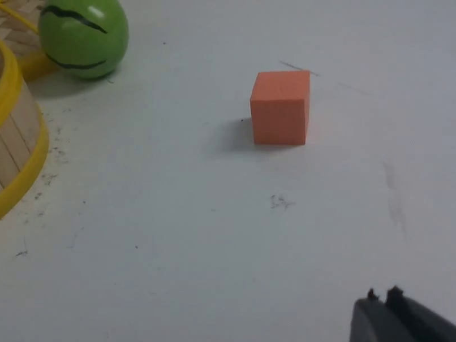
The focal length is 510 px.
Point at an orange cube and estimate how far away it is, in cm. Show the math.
Pixel: (282, 88)
Endpoints: (278, 144), (280, 71)
Size in the image = √((280 − 278)² + (144 − 71)²) = 73 px
Real size ≈ 4.7 cm
Distance from the camera = focal length × real size / size in the image = 510 × 4.7 / 73 = 32.8 cm
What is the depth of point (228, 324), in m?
0.25
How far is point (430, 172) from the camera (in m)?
0.30
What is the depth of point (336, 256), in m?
0.27
